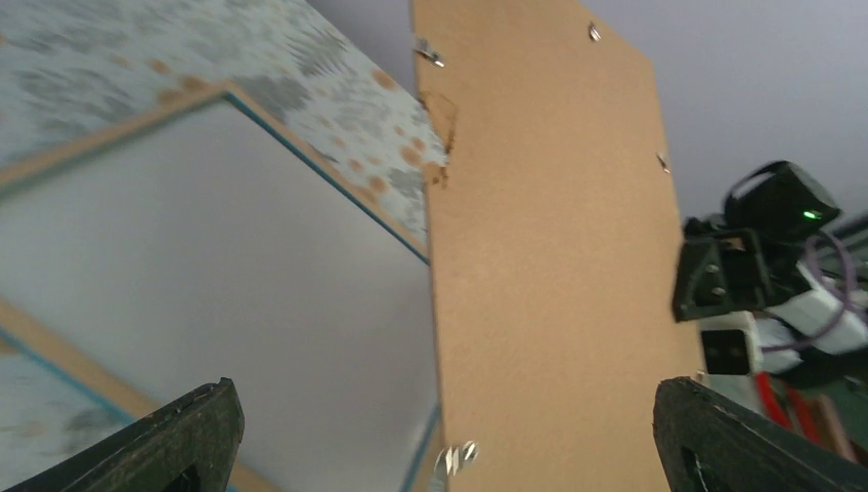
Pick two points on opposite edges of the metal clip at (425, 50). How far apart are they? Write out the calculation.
Physical size ≈ 1.7 cm
Opposite edges: (416, 41), (442, 67)
Size in the image = √((442 − 416)² + (67 − 41)²) = 37 px
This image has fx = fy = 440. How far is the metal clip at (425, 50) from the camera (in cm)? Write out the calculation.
Distance = focal length × physical size / size in the image = 440 × 1.7 / 37 = 20.2 cm
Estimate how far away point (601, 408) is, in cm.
25.0
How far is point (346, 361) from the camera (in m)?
0.445
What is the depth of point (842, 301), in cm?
49.5
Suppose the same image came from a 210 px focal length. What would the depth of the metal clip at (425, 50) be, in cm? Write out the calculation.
Distance = focal length × physical size / size in the image = 210 × 1.7 / 37 = 9.6 cm
